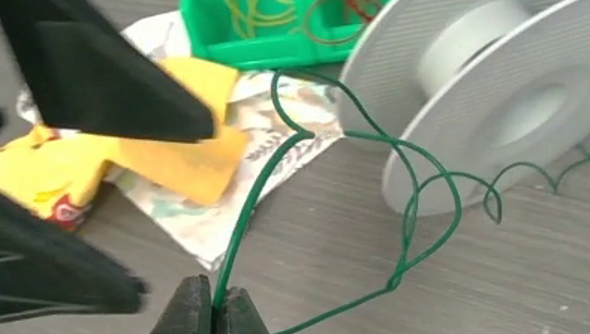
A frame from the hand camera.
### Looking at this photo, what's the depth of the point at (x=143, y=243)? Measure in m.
Depth: 0.616 m.

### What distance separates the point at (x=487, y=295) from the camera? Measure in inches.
19.2 in.

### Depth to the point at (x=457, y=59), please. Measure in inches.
The point at (x=457, y=59) sits about 16.4 in away.

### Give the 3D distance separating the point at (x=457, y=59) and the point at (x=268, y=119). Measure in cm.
roughly 22.4 cm

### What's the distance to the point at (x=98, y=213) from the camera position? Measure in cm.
Around 65.1 cm.

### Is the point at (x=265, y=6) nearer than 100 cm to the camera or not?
Yes.

